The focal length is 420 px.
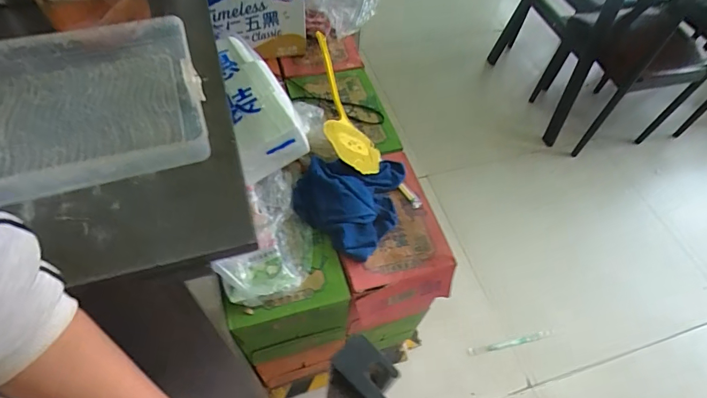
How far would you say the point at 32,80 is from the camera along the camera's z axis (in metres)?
0.499

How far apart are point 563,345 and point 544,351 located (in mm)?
63

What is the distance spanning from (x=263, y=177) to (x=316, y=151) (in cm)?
11.9

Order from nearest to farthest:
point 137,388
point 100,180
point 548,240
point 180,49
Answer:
point 137,388 → point 100,180 → point 180,49 → point 548,240

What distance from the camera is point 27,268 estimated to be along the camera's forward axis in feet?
0.961

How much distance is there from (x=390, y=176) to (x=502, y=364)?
2.381 feet

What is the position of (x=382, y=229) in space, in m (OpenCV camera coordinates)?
(0.054, 0.056, 0.771)

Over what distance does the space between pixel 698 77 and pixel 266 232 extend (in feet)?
5.243

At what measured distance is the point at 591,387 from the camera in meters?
1.153

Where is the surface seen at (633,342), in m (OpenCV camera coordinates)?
(0.834, 0.426, 1.242)

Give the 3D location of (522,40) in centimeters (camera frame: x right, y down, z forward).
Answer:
(73.2, -68.5, 180.8)

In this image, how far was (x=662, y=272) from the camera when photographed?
1414 mm

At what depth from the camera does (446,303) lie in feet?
4.190

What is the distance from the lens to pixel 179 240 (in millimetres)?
403

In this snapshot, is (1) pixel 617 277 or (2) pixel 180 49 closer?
(2) pixel 180 49

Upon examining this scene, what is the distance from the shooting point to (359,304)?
73.6cm

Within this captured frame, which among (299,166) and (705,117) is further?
(705,117)

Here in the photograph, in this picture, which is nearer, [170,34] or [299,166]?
[170,34]

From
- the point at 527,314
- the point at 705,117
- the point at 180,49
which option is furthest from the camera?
the point at 705,117

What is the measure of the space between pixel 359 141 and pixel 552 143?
1.096 meters

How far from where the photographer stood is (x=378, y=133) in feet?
3.002

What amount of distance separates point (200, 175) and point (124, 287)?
17.4 cm

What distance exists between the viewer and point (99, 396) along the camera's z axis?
33.9cm
